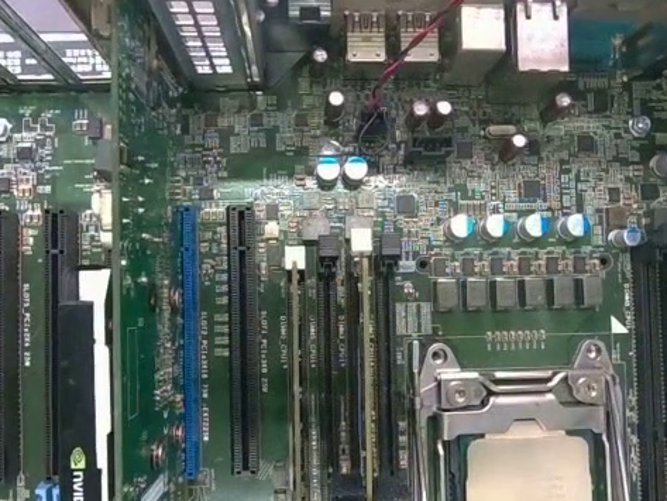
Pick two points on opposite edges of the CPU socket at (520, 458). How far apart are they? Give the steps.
Real size ≈ 7.5 cm
Endpoints: (415, 460), (627, 456)
Size in pixels = sqrt((627 - 415)^2 + (460 - 456)^2) = 212 px
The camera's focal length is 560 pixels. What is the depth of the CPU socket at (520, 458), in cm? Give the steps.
Distance = focal length * real size / size in pixels = 560 * 7.5 / 212 = 19.8 cm
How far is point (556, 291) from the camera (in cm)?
19.4
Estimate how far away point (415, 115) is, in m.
0.189
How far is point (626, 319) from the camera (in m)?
0.200
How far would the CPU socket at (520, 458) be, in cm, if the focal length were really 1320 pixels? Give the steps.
Distance = focal length * real size / size in pixels = 1320 * 7.5 / 212 = 46.7 cm
